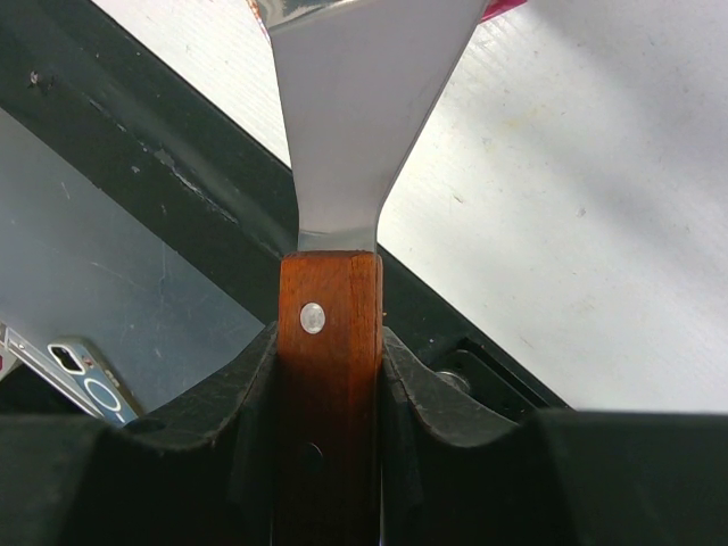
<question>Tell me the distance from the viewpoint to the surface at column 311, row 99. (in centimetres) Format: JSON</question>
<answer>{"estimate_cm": 11.4}</answer>
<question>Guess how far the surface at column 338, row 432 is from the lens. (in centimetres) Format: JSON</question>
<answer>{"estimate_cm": 10.4}</answer>
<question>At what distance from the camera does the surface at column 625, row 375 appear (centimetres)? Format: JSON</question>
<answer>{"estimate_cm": 27.6}</answer>
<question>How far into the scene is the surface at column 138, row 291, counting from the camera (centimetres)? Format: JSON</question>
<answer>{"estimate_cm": 42.9}</answer>
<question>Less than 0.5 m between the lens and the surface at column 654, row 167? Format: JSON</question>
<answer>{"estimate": true}</answer>
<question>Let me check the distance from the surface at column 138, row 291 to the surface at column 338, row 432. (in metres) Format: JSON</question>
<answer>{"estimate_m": 0.380}</answer>
